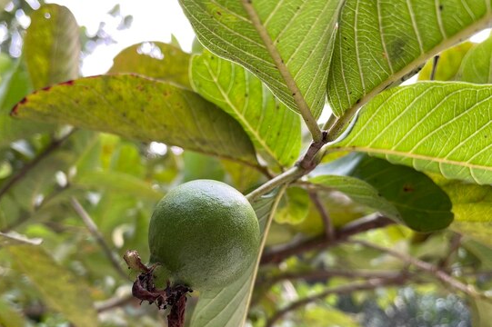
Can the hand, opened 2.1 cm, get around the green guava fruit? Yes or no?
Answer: No
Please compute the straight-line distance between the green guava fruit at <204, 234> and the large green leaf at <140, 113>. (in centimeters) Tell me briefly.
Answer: Close to 8.9 cm.
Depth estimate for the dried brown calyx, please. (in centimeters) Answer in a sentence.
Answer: Its depth is about 26.7 cm.
